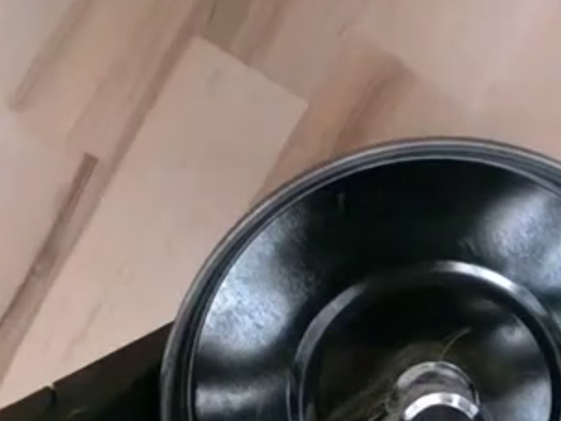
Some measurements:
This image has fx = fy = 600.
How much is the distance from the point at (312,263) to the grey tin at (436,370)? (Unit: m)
0.023
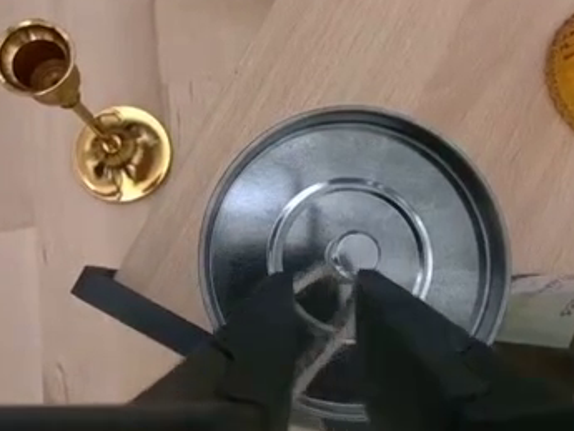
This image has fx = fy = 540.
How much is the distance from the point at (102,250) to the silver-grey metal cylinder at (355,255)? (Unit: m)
0.270
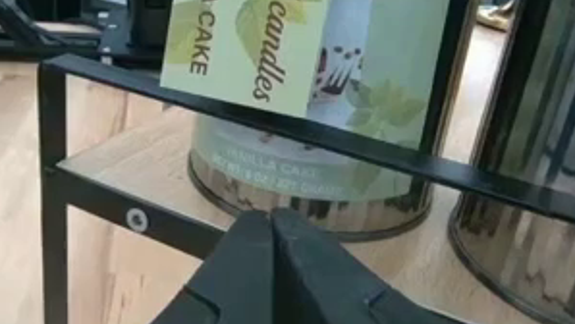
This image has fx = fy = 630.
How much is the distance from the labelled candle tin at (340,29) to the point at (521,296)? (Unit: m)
0.077
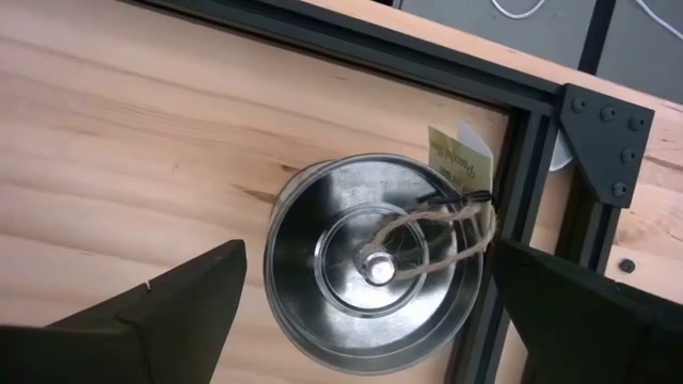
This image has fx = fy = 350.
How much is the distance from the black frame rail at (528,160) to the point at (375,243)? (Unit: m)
0.133
